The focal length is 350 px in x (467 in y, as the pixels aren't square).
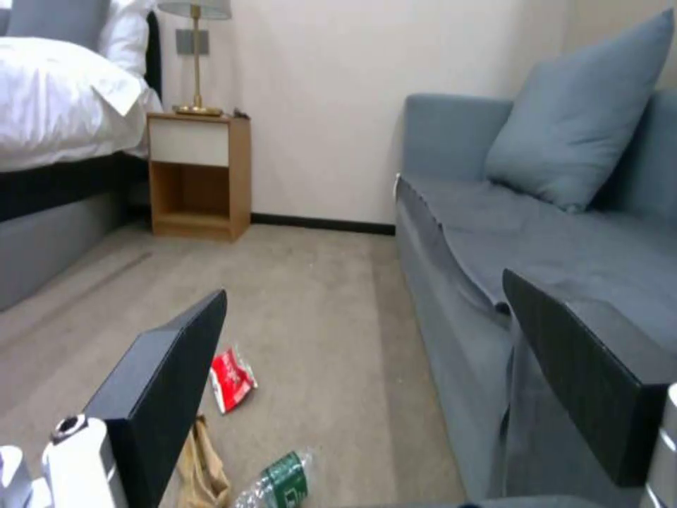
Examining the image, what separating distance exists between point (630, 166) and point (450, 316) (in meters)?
0.870

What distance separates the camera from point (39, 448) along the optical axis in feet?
2.038

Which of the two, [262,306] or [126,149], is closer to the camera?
[262,306]

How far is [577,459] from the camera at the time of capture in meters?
0.398

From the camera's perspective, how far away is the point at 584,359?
89 millimetres

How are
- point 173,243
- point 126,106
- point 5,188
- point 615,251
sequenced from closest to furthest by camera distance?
point 615,251
point 5,188
point 126,106
point 173,243

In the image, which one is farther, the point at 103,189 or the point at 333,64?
the point at 333,64

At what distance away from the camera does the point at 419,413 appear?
765 mm

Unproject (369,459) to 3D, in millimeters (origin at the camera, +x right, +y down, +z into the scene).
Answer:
(58, 293, 649)

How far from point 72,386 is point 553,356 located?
94.3 cm

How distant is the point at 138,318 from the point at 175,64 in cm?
122.1

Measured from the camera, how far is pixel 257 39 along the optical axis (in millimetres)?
1782

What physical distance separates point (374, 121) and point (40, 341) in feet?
4.969

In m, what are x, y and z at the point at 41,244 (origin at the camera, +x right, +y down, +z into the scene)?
(-0.972, -0.016, 1.125)

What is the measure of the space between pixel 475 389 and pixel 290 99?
5.196ft

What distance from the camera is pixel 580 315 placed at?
0.092 meters

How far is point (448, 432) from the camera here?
0.682 metres

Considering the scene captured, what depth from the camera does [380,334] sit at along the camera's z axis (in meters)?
1.043

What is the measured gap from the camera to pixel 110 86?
4.243 feet

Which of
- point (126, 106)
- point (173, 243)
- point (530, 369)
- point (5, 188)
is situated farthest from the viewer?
point (173, 243)

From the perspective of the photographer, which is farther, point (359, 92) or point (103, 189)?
point (359, 92)

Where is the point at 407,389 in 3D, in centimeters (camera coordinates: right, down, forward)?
(16.7, 25.0, 83.4)

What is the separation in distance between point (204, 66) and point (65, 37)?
581 millimetres
